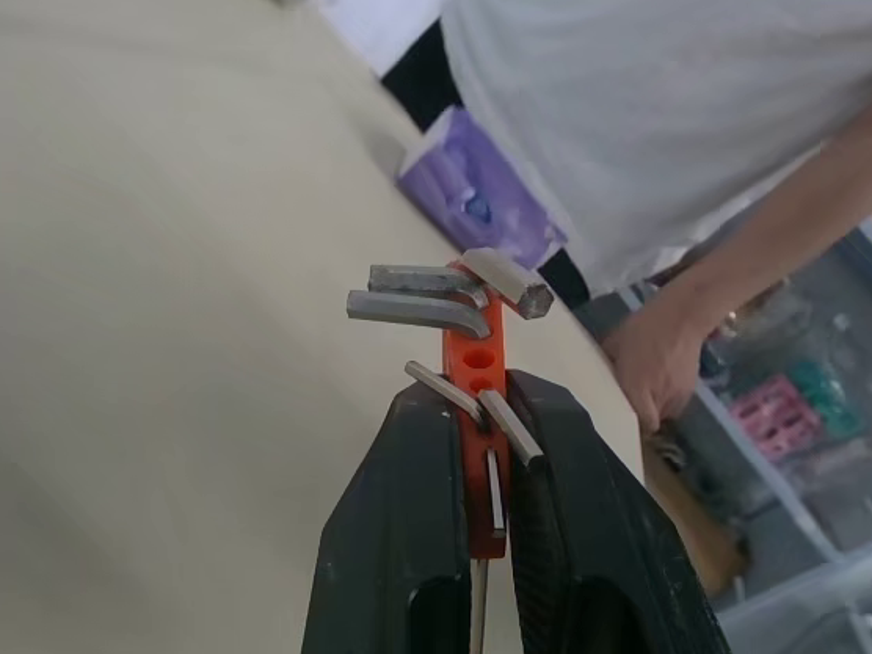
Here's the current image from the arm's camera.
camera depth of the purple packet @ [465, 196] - 50 cm
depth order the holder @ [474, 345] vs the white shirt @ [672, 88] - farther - The white shirt
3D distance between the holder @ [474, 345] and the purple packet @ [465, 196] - 42 cm
